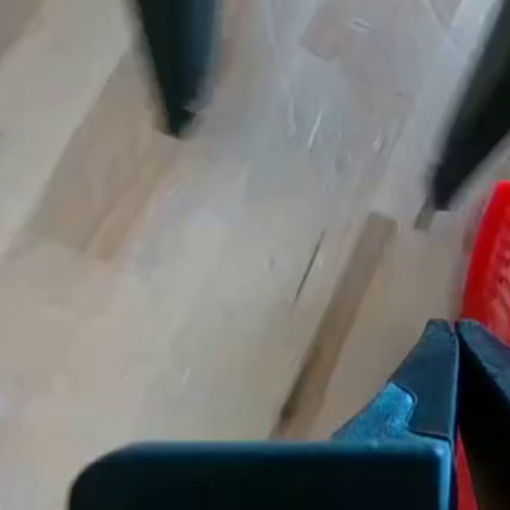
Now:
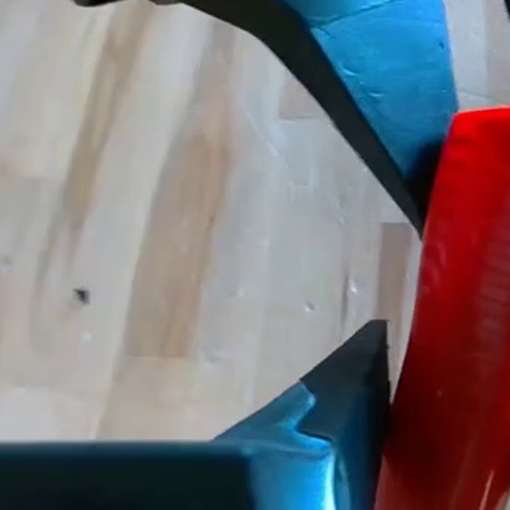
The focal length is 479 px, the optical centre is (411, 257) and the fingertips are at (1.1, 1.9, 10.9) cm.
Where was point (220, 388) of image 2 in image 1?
[140, 308]
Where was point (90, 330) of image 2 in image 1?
out of view
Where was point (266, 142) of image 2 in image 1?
[278, 63]
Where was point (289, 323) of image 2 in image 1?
[243, 272]
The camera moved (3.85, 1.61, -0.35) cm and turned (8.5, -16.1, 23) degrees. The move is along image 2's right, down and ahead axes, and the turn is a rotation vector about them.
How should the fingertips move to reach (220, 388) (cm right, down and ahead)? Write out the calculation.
Same point in image 1: (140, 308)
Lens distortion: small
With the camera's turn undone = (140, 308) rotated by (-8.5, 16.1, -23) degrees = (338, 443)
Parallax in x = 338 − 220 = 118 px
Pixels from centre = 338 − 411 = -73 px
Depth = (focal length × move right − pixels from centre × move ahead) ÷ parallax = (479 × 3.85 − (-73) × (-0.35)) ÷ 118 = (1844.15 − 25.55) ÷ 118 = 1818.6 ÷ 118 = 15.4 cm
Right of the camera = (x − centre x) × depth ÷ focal length = (220 − 411) × 15.4 ÷ 479 = -6.1 cm
Down from the camera = (y − centre y) × depth ÷ focal length = (388 − 257) × 15.4 ÷ 479 = 4.2 cm
Offset = (right, down, depth) − fingertips = (-6.1, 4.2, 15.4) − (1.1, 1.9, 10.9) = (-7.2, 2.3, 4.5) cm
Would closing now pinch that exact spot? no
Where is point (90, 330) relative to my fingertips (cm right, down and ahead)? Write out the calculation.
Same point in image 1: out of view, so can't triangulate
Estimated depth ≈ 16.7 cm
Right of the camera = (x − centre x) × depth ÷ focal length = (90 − 411) × 16.7 ÷ 479 = -11.2 cm
Down from the camera = (y − centre y) × depth ÷ focal length = (330 − 257) × 16.7 ÷ 479 = 2.5 cm
Offset = (right, down, depth) − fingertips = (-11.2, 2.5, 16.7) − (1.1, 1.9, 10.9) = (-12.3, 0.6, 5.8) cm
Would closing now pinch that exact spot? no
